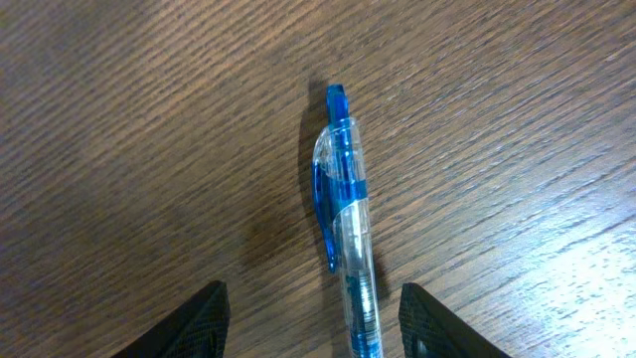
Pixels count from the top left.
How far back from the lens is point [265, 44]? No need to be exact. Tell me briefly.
Looks like 98 mm.
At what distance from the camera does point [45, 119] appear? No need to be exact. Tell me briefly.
About 105 mm from the camera.
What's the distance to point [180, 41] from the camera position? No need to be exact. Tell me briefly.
Close to 100 mm.
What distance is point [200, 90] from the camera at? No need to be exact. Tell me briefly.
About 101 mm from the camera.
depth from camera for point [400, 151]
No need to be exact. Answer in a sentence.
It's about 99 mm away.
